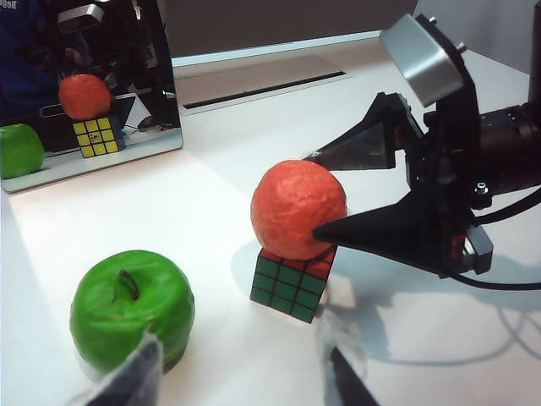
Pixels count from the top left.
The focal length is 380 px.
Input: How deep is the orange-red fruit seen at (299, 196) relative to the fingertips, in the gripper's pointing direction in centimeters?
Output: 16.5 centimeters
Input: To get my fingers lined up with the short dark stem seen at (124, 274), which way and how far do I move sideways in centimeters?
Output: left 8.8 centimeters
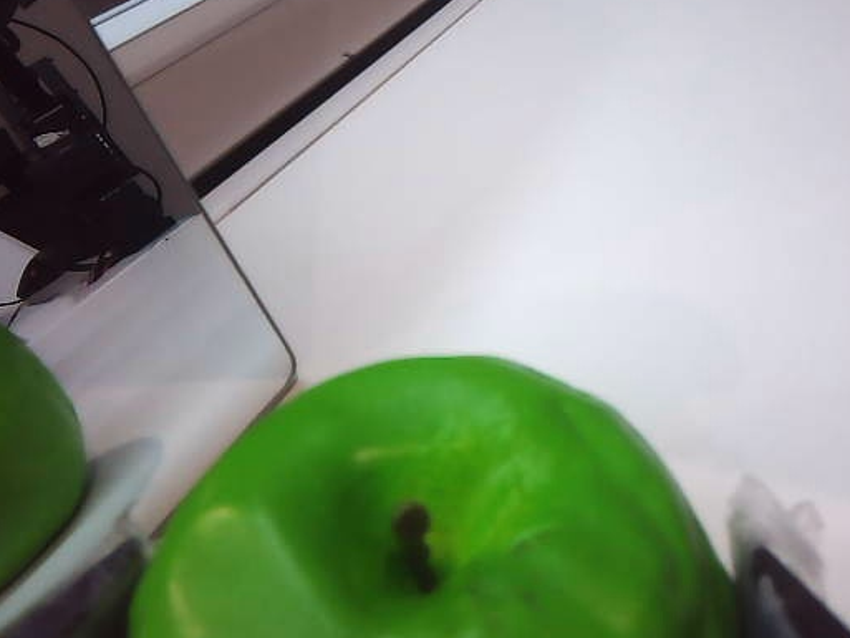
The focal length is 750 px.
Input: To get my fingers lined up with the short dark stem seen at (415, 519), which way and how far do I move sideways in centimeters?
Output: left 0.3 centimeters
